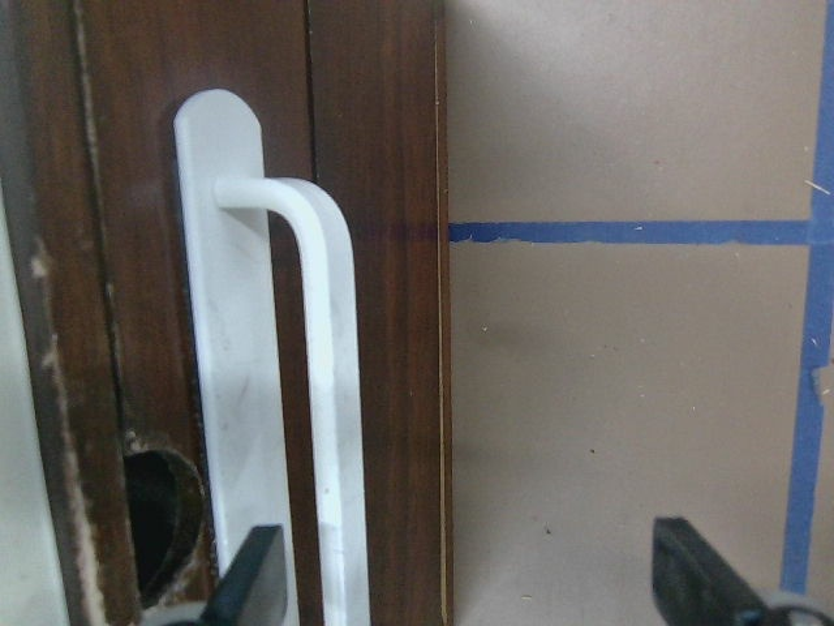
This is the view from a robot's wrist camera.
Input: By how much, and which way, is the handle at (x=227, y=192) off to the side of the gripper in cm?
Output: 5.9 to the left
